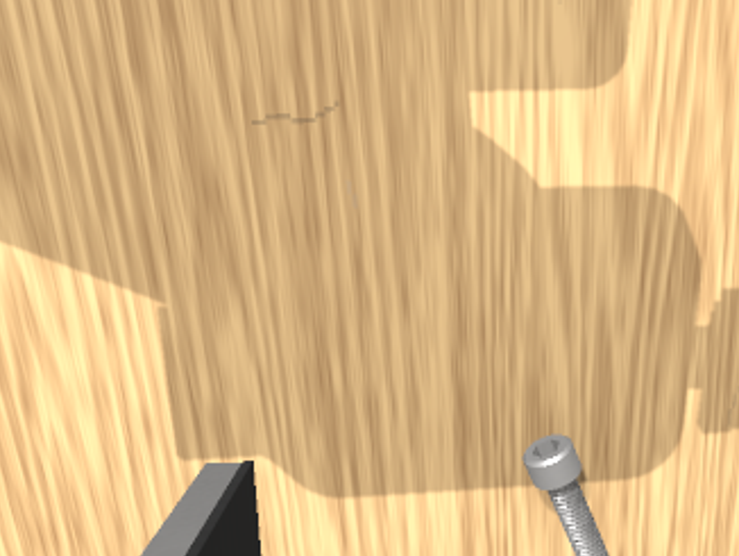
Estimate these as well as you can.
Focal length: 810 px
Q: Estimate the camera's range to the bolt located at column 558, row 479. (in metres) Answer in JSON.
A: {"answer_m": 0.134}
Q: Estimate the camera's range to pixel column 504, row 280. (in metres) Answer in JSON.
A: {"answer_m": 0.134}
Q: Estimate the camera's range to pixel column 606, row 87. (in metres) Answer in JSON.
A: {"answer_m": 0.126}
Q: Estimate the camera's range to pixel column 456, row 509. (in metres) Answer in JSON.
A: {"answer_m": 0.145}
